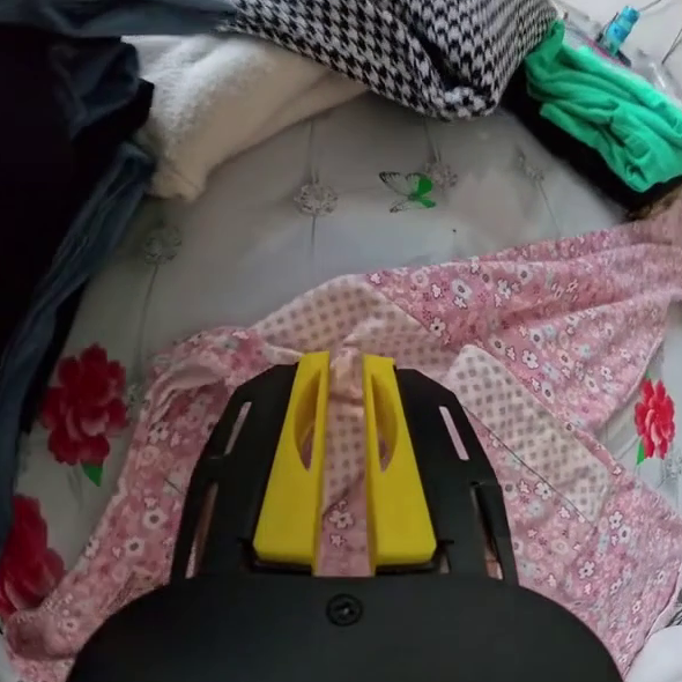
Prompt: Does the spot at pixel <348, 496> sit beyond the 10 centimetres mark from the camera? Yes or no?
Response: Yes.

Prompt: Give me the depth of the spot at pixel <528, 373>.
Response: Approximately 23 centimetres.

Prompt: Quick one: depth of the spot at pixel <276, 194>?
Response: Approximately 28 centimetres.

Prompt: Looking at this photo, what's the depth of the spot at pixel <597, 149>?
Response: Approximately 29 centimetres.

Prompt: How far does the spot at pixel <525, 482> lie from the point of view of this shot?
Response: Approximately 20 centimetres.

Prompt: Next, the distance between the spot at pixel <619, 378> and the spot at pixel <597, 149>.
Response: Approximately 29 centimetres.

